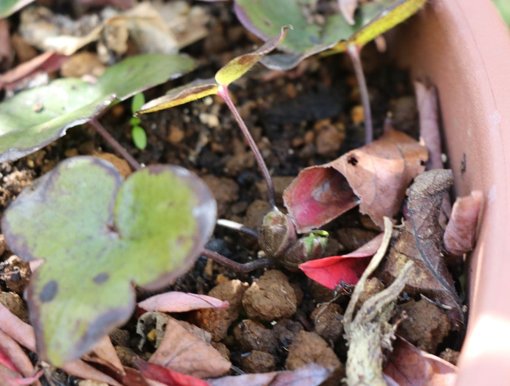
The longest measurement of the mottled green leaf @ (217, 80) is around 0.035 meters.
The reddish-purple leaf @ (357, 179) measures 0.017 meters across.
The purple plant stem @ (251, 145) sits 0.163 meters from the camera.
